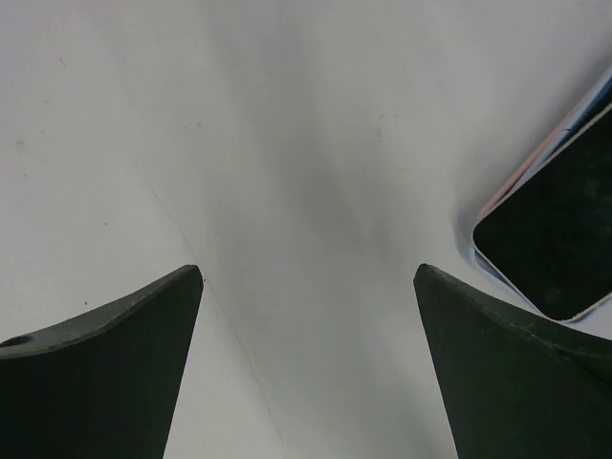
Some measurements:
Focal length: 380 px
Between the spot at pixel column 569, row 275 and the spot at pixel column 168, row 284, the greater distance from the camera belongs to the spot at pixel column 569, row 275.
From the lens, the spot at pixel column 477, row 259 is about 21.9cm away.
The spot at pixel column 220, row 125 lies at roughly 28.3cm from the camera.
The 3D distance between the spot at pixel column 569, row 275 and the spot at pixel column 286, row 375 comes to 19.7cm.
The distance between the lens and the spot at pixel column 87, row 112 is 31.8cm.
